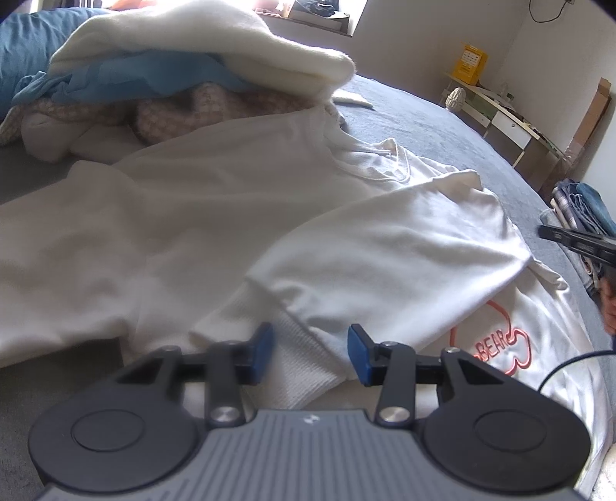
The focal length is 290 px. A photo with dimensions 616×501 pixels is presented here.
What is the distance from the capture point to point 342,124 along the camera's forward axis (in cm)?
44.5

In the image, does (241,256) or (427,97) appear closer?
(241,256)

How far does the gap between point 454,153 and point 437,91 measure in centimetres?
151.0

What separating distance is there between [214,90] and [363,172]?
19.6cm

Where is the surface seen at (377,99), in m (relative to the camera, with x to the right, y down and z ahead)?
(0.182, -0.438, 0.665)

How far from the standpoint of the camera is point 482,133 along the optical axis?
4.541 ft

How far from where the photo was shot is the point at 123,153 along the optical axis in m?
0.232

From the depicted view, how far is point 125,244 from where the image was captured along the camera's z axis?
0.546 feet

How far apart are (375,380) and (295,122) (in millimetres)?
266

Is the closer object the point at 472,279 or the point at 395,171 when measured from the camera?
the point at 472,279

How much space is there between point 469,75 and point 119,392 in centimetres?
210.8

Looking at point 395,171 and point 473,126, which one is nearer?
point 395,171

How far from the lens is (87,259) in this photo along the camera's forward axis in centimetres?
15.0

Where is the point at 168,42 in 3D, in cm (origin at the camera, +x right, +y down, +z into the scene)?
(-13.9, -21.6, 19.2)

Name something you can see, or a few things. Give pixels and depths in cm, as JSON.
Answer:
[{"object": "sweatshirt", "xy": [231, 216], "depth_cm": 20.8}]

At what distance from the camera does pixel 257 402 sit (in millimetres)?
133

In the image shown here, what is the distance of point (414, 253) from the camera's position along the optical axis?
25.5 cm

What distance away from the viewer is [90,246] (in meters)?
0.155
